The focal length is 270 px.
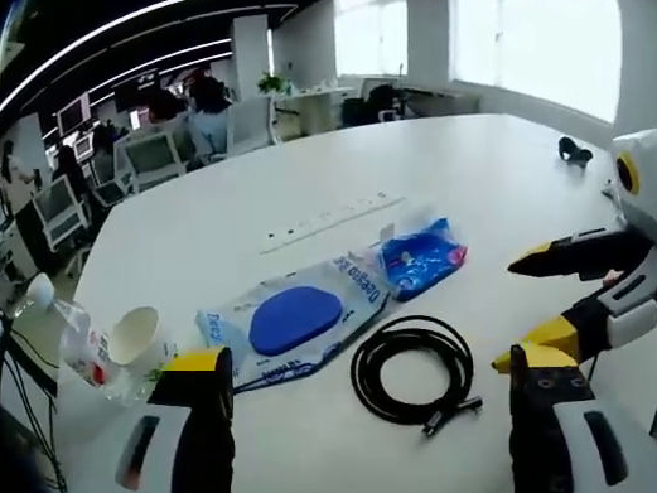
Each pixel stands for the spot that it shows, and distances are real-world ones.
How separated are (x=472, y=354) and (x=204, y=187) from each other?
72.2 cm

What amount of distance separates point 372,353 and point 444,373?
0.076m

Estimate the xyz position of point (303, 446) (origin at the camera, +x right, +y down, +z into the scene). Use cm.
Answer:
(-2.8, 17.4, 18.5)

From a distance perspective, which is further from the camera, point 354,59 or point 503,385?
point 354,59

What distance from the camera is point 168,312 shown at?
0.328 m

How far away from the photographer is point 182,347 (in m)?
0.280

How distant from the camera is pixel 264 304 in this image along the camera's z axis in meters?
0.309

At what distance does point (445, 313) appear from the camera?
0.921ft

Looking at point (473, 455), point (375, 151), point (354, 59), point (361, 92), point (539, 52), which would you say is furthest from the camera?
point (354, 59)

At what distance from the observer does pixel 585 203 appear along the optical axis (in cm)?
42.7

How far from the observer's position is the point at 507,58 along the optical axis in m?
1.557

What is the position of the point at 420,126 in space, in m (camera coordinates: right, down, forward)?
(0.372, -0.499, 0.984)

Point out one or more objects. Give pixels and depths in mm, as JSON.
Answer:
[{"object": "table", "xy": [463, 167], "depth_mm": 616}]

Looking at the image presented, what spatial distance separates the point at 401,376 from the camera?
9.08 inches

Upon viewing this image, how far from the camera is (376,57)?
301.8 cm

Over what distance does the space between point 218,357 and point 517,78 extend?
2.735 metres

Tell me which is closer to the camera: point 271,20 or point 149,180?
point 149,180

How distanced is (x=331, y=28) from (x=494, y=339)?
498.5 cm
